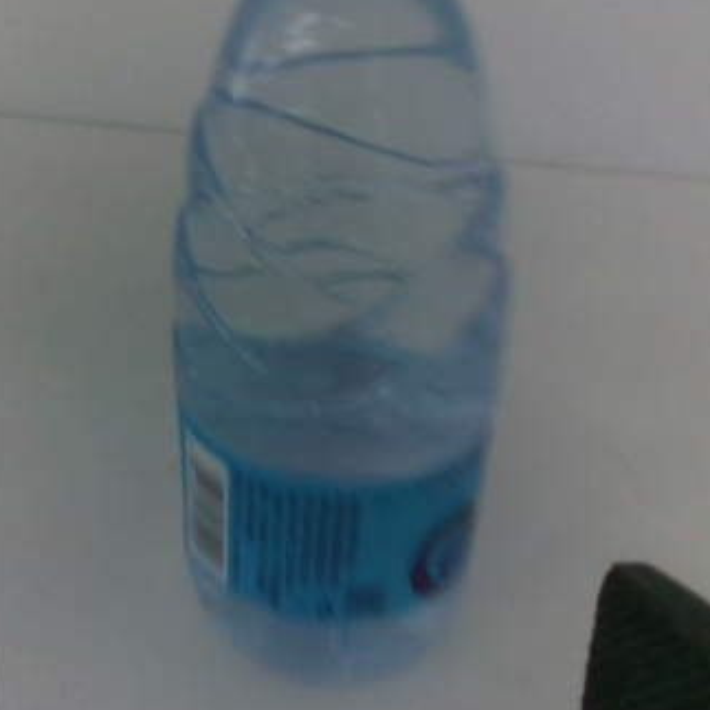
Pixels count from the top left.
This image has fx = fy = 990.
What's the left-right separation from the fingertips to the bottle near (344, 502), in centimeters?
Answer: 1.5 cm to the right
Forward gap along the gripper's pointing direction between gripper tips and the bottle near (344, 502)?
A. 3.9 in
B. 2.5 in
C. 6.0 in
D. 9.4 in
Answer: B
